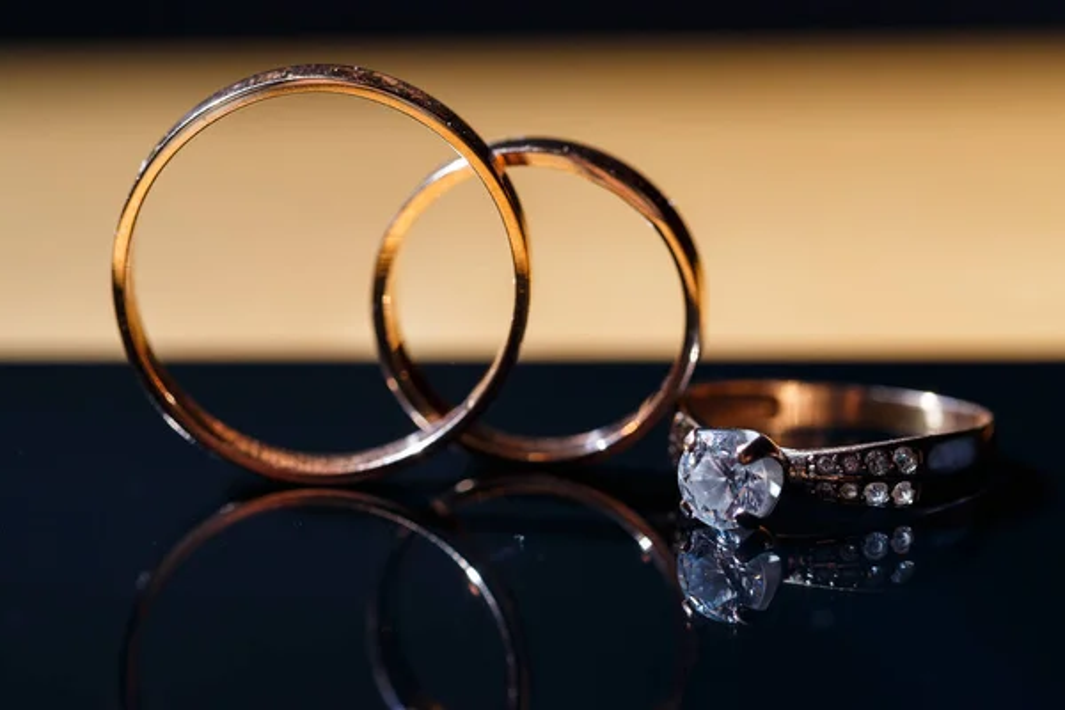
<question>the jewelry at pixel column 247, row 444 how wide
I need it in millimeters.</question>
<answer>23 millimeters</answer>
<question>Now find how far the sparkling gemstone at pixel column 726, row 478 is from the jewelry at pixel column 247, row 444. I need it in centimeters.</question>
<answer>2.8 centimeters</answer>
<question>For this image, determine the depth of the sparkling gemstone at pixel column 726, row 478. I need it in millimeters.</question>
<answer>112 millimeters</answer>
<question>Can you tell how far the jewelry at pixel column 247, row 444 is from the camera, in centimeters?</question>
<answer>12.1 centimeters</answer>
